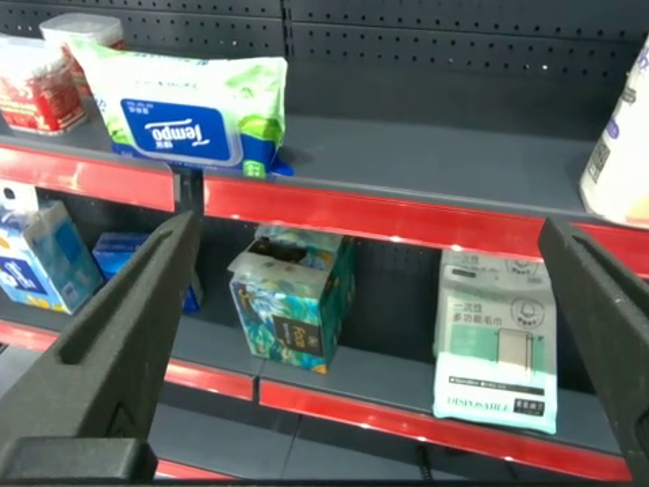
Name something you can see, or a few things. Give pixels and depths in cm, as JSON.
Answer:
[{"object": "blue-and-green wipes pack", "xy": [183, 108], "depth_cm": 36.5}, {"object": "teal box", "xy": [292, 299], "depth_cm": 55.9}, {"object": "white pouch", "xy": [495, 338], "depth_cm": 62.0}]

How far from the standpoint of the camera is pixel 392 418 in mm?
633

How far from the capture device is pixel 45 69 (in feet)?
1.435

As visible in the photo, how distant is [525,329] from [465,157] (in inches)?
12.35

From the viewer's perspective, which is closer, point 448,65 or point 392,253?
point 448,65

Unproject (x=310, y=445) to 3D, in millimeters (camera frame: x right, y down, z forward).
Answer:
(-29, 412, 899)

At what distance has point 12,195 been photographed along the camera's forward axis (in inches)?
26.32

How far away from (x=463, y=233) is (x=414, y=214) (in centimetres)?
4.5

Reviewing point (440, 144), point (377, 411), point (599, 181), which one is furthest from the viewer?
point (377, 411)

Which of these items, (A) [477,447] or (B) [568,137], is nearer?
(B) [568,137]

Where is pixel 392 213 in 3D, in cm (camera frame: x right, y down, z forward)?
(6.0, -2.6, 39.0)

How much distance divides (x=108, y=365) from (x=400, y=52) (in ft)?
1.884

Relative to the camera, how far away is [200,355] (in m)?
0.686

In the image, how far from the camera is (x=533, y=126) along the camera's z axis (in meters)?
0.479

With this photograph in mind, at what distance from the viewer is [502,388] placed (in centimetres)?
60.4

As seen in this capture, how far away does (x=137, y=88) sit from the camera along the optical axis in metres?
0.364

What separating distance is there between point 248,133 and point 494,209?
21.7 centimetres

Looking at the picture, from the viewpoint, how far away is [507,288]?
65.0 centimetres
